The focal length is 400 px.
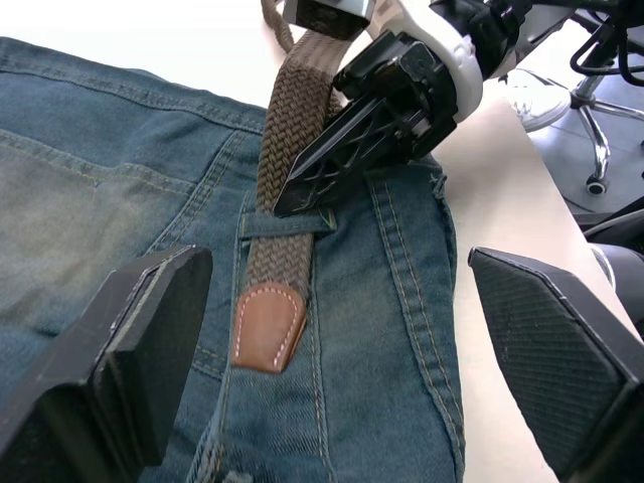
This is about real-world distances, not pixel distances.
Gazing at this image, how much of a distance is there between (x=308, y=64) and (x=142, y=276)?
176 millimetres

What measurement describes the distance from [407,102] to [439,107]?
17mm

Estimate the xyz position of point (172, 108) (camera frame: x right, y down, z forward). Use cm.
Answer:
(-10.5, -9.4, 27.8)

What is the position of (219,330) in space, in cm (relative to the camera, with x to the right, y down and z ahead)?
(-5.0, 4.4, 19.6)

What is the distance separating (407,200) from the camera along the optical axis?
0.793 ft

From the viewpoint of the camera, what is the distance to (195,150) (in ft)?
0.845

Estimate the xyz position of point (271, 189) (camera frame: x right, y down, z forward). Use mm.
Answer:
(-27, -28, 217)

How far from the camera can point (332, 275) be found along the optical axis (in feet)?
0.704

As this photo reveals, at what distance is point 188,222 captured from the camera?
8.97 inches

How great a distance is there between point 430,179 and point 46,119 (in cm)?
26.0

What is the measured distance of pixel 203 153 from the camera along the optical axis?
0.257 m

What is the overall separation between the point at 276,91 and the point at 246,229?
0.078m

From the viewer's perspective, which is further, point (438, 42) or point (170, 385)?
point (438, 42)

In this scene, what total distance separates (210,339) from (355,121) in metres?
0.132

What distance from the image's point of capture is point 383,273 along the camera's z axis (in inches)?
8.41

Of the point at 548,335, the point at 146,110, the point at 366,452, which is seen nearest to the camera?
the point at 548,335

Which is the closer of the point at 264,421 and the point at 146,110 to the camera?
the point at 264,421

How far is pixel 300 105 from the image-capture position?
21.3 cm

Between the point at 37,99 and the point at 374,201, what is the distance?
0.818ft

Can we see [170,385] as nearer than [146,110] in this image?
Yes

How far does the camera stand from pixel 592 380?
0.202 feet

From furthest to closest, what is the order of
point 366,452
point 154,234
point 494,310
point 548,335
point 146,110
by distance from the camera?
point 146,110
point 154,234
point 366,452
point 494,310
point 548,335

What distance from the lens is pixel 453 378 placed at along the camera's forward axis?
18.3 centimetres
